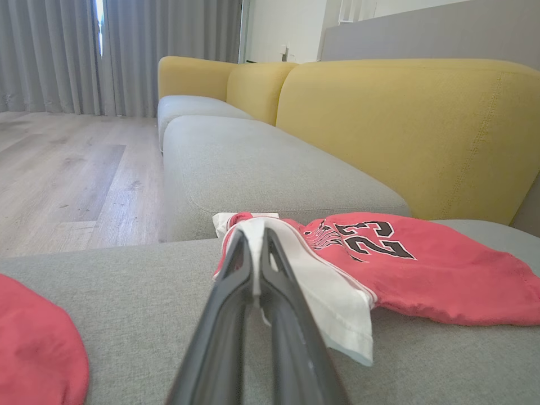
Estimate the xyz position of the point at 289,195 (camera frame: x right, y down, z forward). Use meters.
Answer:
(0.040, -0.014, 0.576)

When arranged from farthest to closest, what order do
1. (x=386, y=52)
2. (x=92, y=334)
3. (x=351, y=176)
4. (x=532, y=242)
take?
(x=386, y=52) > (x=351, y=176) > (x=532, y=242) > (x=92, y=334)

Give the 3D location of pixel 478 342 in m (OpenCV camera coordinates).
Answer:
(0.176, 0.118, 0.228)

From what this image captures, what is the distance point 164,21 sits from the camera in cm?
289.1

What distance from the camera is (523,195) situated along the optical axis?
72.8 centimetres

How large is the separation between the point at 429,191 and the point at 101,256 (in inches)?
28.10

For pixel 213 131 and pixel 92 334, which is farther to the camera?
pixel 213 131

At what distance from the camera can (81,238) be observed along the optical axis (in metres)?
0.90

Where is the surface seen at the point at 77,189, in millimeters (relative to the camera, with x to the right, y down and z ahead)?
(-906, -64, 1240)

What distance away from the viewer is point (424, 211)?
2.323ft

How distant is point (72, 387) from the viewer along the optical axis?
141mm

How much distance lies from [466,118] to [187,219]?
2.106 feet

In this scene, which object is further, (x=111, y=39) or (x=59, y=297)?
(x=111, y=39)

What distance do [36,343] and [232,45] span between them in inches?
143.13

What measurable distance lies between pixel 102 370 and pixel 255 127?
112.1cm

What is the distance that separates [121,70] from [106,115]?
20.17 inches

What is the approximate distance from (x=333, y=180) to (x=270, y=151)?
238 mm

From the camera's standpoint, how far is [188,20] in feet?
9.73

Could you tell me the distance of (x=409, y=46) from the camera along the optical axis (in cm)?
113.9

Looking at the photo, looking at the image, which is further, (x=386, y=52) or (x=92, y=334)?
(x=386, y=52)

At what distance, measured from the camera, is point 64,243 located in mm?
862

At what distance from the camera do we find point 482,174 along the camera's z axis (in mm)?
644

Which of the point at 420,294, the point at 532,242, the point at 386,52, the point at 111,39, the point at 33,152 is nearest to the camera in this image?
the point at 420,294
